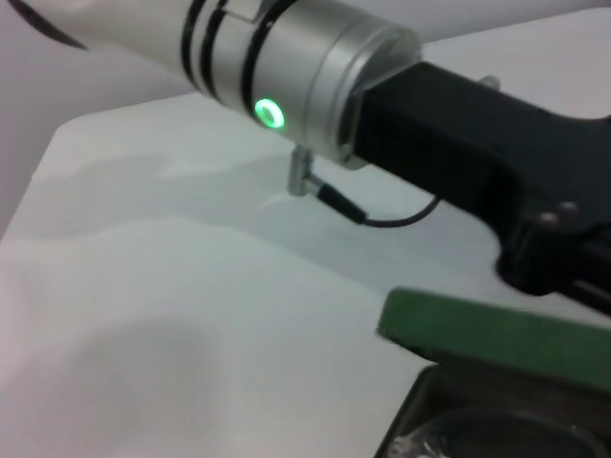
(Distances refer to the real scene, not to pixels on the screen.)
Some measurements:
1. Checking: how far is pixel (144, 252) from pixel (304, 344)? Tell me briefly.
5.7 in
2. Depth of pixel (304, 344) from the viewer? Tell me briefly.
Around 11.8 in.
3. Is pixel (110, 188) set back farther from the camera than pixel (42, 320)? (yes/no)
yes
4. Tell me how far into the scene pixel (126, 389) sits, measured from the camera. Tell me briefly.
Depth: 11.4 in.
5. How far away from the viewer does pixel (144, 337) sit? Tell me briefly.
12.7 in, roughly.
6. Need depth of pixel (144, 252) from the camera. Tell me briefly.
Its depth is about 15.6 in.
